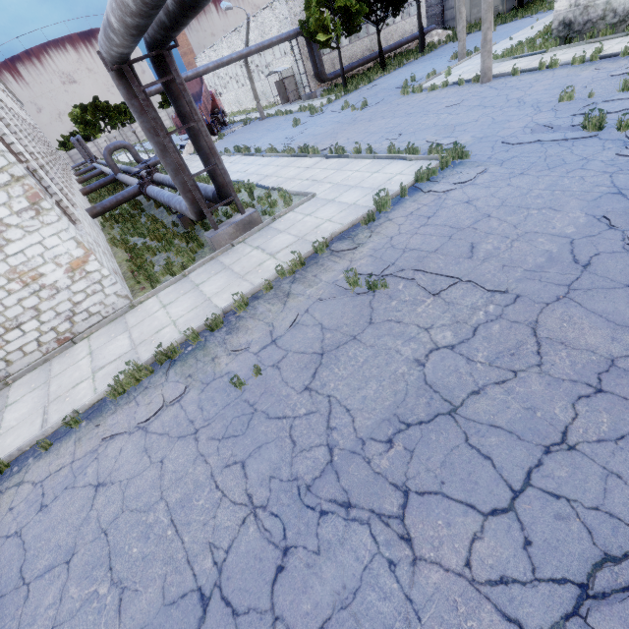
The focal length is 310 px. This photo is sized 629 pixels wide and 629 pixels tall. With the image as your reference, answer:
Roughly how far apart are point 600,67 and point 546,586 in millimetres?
16284

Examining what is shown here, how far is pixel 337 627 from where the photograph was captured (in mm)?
2771

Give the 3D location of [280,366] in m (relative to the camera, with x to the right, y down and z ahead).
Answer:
(-0.58, 0.88, 5.36)

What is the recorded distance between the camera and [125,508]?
429cm

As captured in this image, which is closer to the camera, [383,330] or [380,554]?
[380,554]

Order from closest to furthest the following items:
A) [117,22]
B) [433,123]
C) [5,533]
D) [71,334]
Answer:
1. [5,533]
2. [117,22]
3. [71,334]
4. [433,123]

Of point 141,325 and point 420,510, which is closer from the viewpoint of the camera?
point 420,510

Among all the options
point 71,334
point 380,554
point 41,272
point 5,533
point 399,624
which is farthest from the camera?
point 71,334

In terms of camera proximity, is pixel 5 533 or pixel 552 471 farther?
pixel 5 533

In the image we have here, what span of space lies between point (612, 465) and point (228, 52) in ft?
168

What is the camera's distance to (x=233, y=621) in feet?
9.95

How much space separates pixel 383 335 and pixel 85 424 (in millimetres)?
5684

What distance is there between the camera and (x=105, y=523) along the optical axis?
423 cm

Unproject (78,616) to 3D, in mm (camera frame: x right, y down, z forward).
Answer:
(-2625, 3356, 3492)

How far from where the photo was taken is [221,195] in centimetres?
991

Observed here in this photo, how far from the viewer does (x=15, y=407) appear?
7027mm

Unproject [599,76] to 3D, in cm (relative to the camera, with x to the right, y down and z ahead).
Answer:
(973, -815, 1075)

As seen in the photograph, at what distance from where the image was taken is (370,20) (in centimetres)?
2889

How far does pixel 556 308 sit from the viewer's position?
4477 mm

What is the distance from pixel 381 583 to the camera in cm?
289

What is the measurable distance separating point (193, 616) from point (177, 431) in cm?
239

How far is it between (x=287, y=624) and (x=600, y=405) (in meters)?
3.86

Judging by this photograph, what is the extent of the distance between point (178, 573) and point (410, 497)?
2700mm
